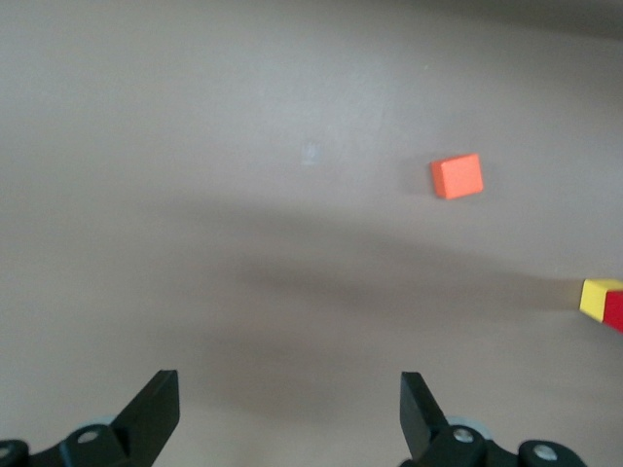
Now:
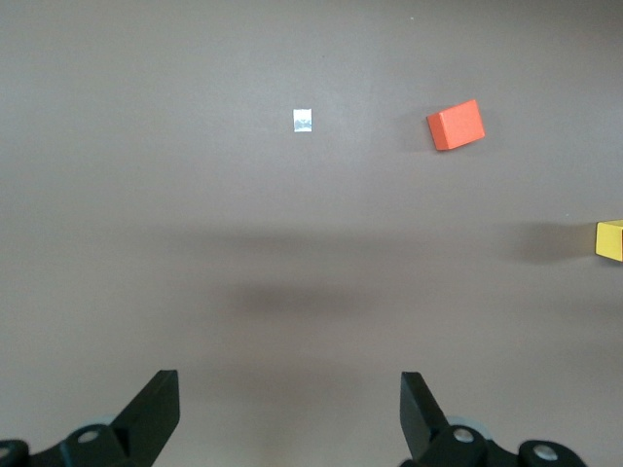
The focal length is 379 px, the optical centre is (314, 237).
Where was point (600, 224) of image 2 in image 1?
[586, 281]
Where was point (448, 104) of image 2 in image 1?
[451, 154]
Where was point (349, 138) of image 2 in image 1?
[353, 175]
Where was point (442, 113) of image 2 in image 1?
[444, 163]
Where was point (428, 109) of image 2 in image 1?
[432, 156]
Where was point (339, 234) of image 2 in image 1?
[333, 264]
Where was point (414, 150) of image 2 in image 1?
[414, 192]
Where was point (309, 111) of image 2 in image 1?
[317, 145]
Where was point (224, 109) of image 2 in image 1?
[236, 134]
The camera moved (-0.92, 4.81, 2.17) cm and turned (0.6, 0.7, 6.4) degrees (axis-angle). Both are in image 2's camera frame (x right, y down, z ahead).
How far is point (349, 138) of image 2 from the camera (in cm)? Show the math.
Match in image 1: (353, 175)
Lens distortion: small
With the camera's turn undone = (353, 175) rotated by (-0.6, -0.7, -6.4) degrees = (341, 175)
Parallax in y = 175 - 138 = 37 px
Pixels from centre = 175 - 237 = -62 px
Depth = (focal length * move down - pixels from centre * move ahead) / parallax = (379 * 4.81 - (-62) * 2.17) / 37 = (1822.99 - (-134.54)) / 37 = 1957.53 / 37 = 52.9 cm
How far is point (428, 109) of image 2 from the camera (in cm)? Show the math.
Match in image 1: (432, 156)
Lens distortion: small
With the camera's turn undone = (432, 156) rotated by (-0.6, -0.7, -6.4) degrees = (417, 148)
Parallax in y = 148 - 109 = 39 px
Pixels from centre = 148 - 237 = -89 px
Depth = (focal length * move down - pixels from centre * move ahead) / parallax = (379 * 4.81 - (-89) * 2.17) / 39 = (1822.99 - (-193.13)) / 39 = 2016.12 / 39 = 51.7 cm
